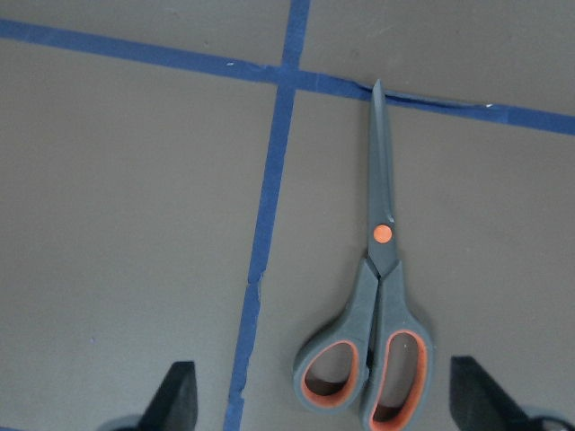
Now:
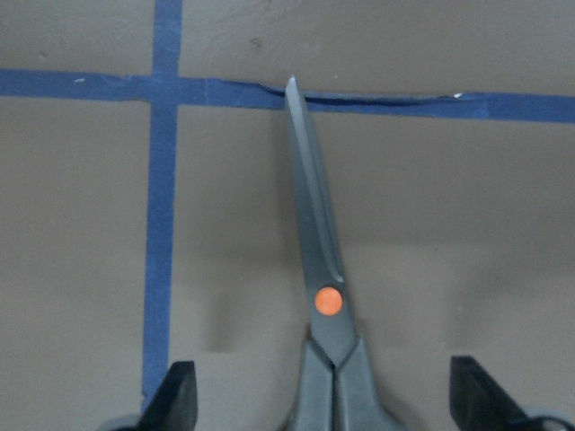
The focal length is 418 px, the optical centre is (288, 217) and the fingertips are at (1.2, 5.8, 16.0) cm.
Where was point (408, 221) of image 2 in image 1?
[442, 187]
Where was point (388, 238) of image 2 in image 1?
[427, 197]
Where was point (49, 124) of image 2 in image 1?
[206, 92]
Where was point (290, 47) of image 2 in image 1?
[379, 58]
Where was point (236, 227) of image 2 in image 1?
[325, 178]
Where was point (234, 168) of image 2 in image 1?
[329, 137]
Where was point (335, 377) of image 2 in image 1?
[379, 284]
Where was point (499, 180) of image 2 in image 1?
[508, 166]
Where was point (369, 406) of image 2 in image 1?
[400, 304]
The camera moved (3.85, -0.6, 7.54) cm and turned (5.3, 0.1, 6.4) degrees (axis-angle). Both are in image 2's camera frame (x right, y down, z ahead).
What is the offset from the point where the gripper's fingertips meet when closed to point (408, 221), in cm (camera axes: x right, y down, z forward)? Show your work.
Same point in image 1: (442, 187)
Lens distortion: small
Without the rotation = (442, 187) rotated by (-5.3, -0.1, -6.4) degrees = (438, 209)
Shift in x = 438 - 408 = 30 px
Pixels from centre = 438 - 288 = 150 px
Depth = (focal length * move right - pixels from centre * move ahead) / shift = (418 * 3.85 - 150 * 7.54) / 30 = (1609.3 - 1131) / 30 = 478.3 / 30 = 15.9 cm
Right of the camera = (x - centre x) * depth / focal length = (408 - 288) * 15.9 / 418 = 4.6 cm
Down from the camera = (y - centre y) * depth / focal length = (221 - 217) * 15.9 / 418 = 0.2 cm
From the fingertips = (right, down, depth) - fingertips = (4.6, 0.2, 15.9) - (1.2, 5.8, 16.0) = (3.4, -5.6, -0.1) cm
Would the fingertips close on that exact spot? no
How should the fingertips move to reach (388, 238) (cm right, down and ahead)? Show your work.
Same point in image 1: (427, 197)
Lens distortion: small
Without the rotation = (427, 197) rotated by (-5.3, -0.1, -6.4) degrees = (425, 220)
Shift in x = 425 - 388 = 37 px
Pixels from centre = 425 - 288 = 137 px
Depth = (focal length * move right - pixels from centre * move ahead) / shift = (418 * 3.85 - 137 * 7.54) / 37 = (1609.3 - 1032.98) / 37 = 576.32 / 37 = 15.6 cm
Right of the camera = (x - centre x) * depth / focal length = (388 - 288) * 15.6 / 418 = 3.7 cm
Down from the camera = (y - centre y) * depth / focal length = (238 - 217) * 15.6 / 418 = 0.8 cm
From the fingertips = (right, down, depth) - fingertips = (3.7, 0.8, 15.6) - (1.2, 5.8, 16.0) = (2.5, -5.0, -0.4) cm
Would the fingertips close on that exact spot? no
